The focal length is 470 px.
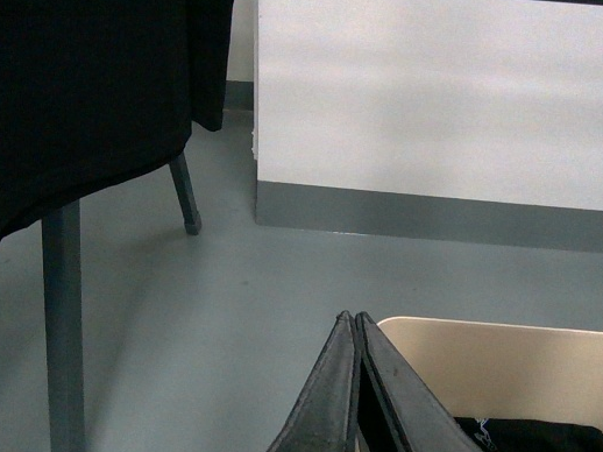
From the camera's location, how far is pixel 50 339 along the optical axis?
0.50 m

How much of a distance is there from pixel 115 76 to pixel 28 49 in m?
0.07

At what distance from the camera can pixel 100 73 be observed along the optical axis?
34.9 cm

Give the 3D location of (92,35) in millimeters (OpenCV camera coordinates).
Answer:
(-149, -136, 334)

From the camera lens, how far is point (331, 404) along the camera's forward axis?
0.228 ft

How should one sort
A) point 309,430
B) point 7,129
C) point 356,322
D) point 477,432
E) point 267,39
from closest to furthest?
point 309,430 → point 356,322 → point 7,129 → point 477,432 → point 267,39

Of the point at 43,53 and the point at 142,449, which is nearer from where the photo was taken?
the point at 43,53

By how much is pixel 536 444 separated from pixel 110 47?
674 millimetres

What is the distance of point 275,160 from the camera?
1.09 m

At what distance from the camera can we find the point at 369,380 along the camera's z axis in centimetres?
7.7

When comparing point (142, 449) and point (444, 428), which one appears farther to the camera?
point (142, 449)

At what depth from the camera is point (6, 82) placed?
0.29 m

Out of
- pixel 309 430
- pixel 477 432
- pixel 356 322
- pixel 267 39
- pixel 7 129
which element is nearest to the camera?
pixel 309 430

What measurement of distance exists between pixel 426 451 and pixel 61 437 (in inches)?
23.46

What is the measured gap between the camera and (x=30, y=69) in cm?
30.6

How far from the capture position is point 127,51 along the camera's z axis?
36.3 cm

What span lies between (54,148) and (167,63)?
0.404ft

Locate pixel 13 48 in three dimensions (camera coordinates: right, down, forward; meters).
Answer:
(-0.180, -0.111, 0.292)

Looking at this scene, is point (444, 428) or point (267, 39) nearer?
point (444, 428)

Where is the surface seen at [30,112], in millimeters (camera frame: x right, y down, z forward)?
(-182, -76, 314)

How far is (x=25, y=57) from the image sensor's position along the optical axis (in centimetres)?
30.0

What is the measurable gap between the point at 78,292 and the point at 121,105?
241 millimetres
